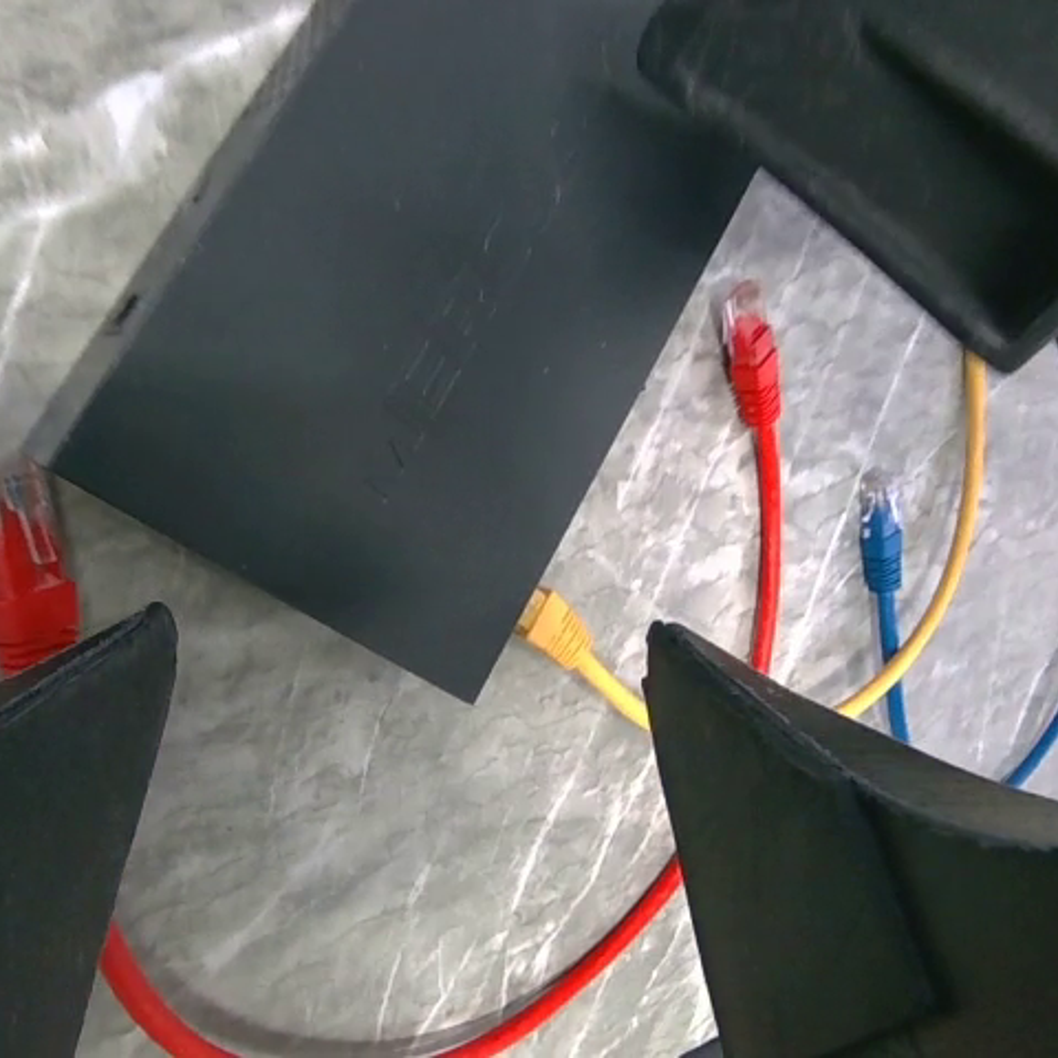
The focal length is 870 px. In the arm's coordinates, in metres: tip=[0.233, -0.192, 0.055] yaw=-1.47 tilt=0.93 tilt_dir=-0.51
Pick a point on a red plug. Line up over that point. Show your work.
Red plug: pixel (31, 594)
Spot straight below the gripper: (353, 614)
Error right in the picture ~ -0.052 m
Error up in the picture ~ 0.008 m
Picture right, in the arm's axes = (cos(yaw), sin(yaw)) = (cos(-1.47), sin(-1.47)) = (0.101, -0.995)
Picture up, in the arm's axes = (-sin(yaw), cos(yaw)) = (0.995, 0.101)
Move = error right * picture right + error up * picture up = -0.052 * (0.101, -0.995) + 0.008 * (0.995, 0.101) = (0.003, 0.053) m
New position = tip + move = (0.233, -0.192) + (0.003, 0.053) = (0.236, -0.139) m
Length of the move = sqrt(0.003**2 + 0.053**2) = 0.053 m
Lined up before moving (within 0.02 m)? 0.053 >= 0.02, so no
